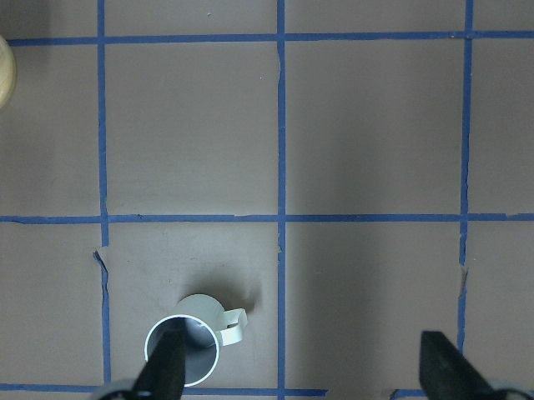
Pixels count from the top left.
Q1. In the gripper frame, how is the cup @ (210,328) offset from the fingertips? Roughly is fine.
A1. Left 8 centimeters, down 11 centimeters, forward 26 centimeters.

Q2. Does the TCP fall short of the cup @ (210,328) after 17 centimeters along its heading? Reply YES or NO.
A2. YES.

